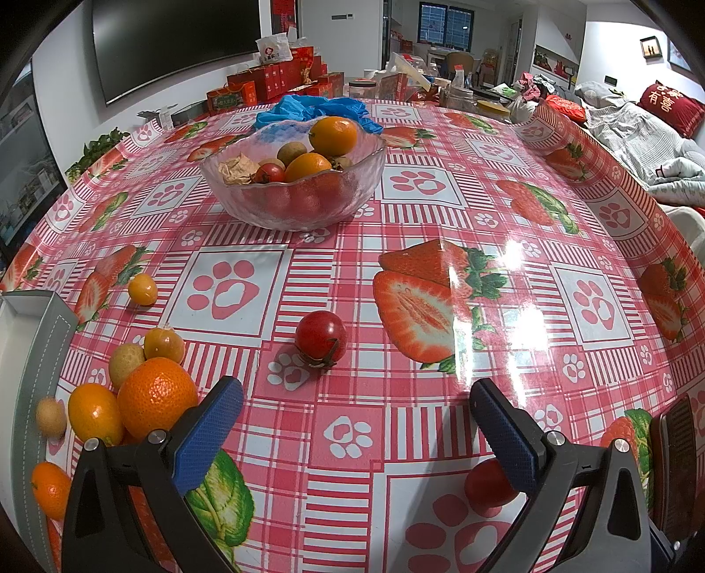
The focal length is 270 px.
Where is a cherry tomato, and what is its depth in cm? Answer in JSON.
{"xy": [320, 337], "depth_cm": 10.9}
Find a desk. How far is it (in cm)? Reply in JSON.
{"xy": [441, 423], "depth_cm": 10.5}
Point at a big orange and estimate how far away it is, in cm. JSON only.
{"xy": [157, 397], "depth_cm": 7.8}
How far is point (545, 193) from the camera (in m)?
0.229
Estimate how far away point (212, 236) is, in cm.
17.8
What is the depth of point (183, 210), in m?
0.201
